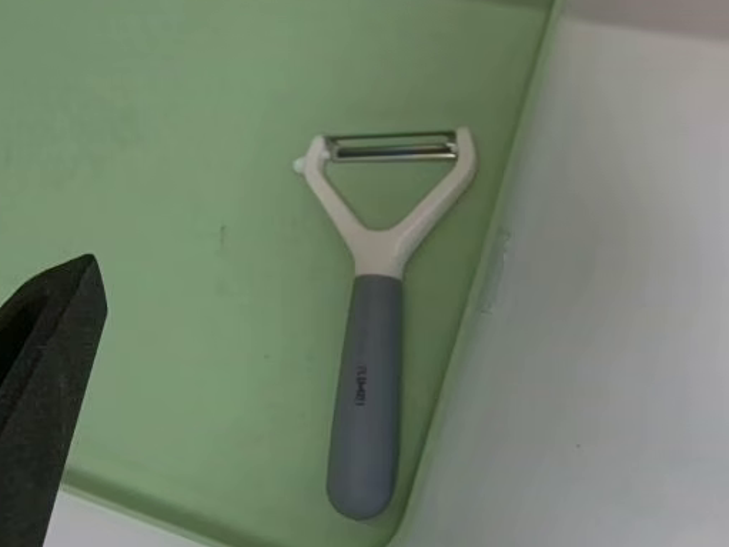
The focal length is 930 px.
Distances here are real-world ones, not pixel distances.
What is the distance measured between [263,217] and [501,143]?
0.096 meters

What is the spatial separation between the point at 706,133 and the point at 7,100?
29.3 cm

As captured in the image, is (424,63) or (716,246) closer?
(716,246)

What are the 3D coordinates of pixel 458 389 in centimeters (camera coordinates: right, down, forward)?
(3.4, 4.2, 33.2)

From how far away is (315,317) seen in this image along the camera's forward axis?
0.351 metres

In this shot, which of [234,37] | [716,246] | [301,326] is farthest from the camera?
[234,37]

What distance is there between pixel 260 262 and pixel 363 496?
0.334ft

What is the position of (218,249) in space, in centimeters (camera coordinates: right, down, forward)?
(-5.7, -0.9, 36.9)

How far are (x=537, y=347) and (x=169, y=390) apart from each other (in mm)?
143

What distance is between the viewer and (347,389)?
0.323m

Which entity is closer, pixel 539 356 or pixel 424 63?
pixel 539 356

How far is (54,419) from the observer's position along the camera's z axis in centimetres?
10.8

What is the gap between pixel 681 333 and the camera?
1.033ft

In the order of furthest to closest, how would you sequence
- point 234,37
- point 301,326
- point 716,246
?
point 234,37, point 301,326, point 716,246

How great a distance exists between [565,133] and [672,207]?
4.8 centimetres

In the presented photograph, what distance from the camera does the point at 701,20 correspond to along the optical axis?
0.337 metres

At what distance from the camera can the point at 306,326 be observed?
1.153 ft

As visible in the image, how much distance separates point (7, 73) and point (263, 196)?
0.464 feet

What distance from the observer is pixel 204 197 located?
376mm

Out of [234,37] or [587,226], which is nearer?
[587,226]

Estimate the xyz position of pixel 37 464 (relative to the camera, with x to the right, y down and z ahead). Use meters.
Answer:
(-0.036, 0.021, 0.103)

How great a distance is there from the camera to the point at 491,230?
338mm

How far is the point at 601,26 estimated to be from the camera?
34.8 centimetres
